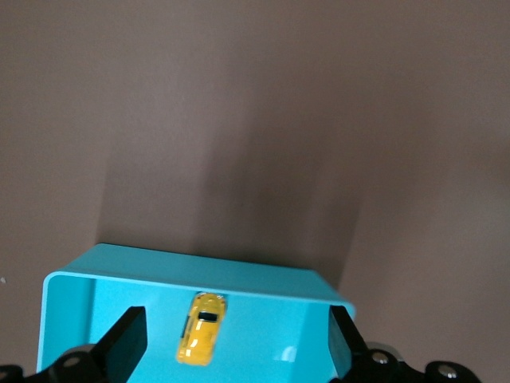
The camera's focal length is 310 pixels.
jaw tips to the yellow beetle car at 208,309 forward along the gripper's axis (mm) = 227
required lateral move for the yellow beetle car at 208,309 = left
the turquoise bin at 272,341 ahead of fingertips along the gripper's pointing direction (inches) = 11
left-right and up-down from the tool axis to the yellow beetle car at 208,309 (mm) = left by 54 / down by 106
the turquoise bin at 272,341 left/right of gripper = right
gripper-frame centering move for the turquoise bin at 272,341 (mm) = right by 31 / down by 178
